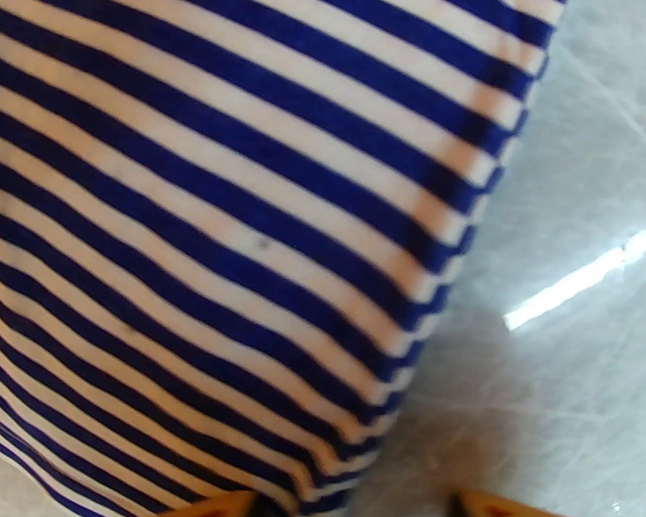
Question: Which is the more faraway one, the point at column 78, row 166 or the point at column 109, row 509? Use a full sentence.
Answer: Of the point at column 78, row 166 and the point at column 109, row 509, the more distant from the viewpoint is the point at column 109, row 509.

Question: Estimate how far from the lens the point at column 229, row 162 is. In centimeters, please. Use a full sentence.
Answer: Looking through the camera, the point at column 229, row 162 is about 7.0 centimeters away.

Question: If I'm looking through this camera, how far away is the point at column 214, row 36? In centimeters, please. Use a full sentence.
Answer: From the viewpoint of this photo, the point at column 214, row 36 is 6.4 centimeters away.

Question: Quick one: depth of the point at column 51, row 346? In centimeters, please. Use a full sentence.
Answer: The estimated depth of the point at column 51, row 346 from the camera is 8.3 centimeters.

